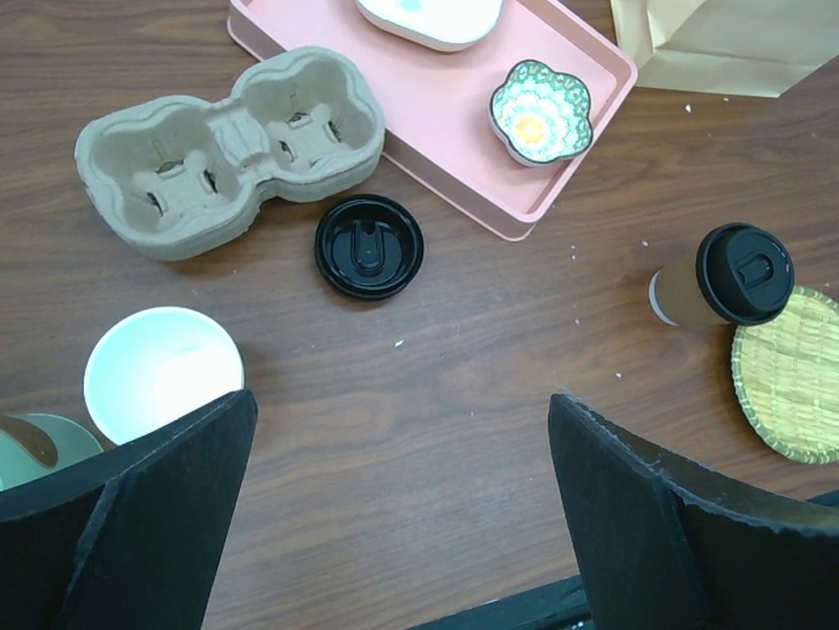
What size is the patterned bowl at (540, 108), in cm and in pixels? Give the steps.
Actual size ≈ 9.5 cm
Opposite edges: (541, 62), (541, 164)
Apparent size = 164 - 62 = 102 px
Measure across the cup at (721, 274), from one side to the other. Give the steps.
Actual size ≈ 8.1 cm
Opposite edges: (721, 227), (721, 323)
Apparent size = 323 - 227 = 96 px
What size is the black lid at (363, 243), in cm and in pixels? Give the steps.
Actual size ≈ 8.9 cm
Opposite edges: (320, 222), (417, 271)
Apparent size = √((417 - 320)² + (271 - 222)²) = 109 px
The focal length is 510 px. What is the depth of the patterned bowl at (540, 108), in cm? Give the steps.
Distance from the camera = focal length · actual size / apparent size = 510 · 9.5 / 102 = 47.5 cm
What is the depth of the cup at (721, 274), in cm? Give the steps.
Distance from the camera = focal length · actual size / apparent size = 510 · 8.1 / 96 = 43.0 cm
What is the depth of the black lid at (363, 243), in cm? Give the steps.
Distance from the camera = focal length · actual size / apparent size = 510 · 8.9 / 109 = 41.6 cm
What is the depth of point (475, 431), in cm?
44.8
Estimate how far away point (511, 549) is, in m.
0.437
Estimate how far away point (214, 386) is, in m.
0.311
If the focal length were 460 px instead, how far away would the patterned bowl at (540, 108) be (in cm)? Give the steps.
Distance from the camera = focal length · actual size / apparent size = 460 · 9.5 / 102 = 42.8 cm
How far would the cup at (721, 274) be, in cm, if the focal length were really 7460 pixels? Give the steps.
Distance from the camera = focal length · actual size / apparent size = 7460 · 8.1 / 96 = 629.4 cm
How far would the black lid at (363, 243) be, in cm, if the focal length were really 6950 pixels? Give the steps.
Distance from the camera = focal length · actual size / apparent size = 6950 · 8.9 / 109 = 567.5 cm
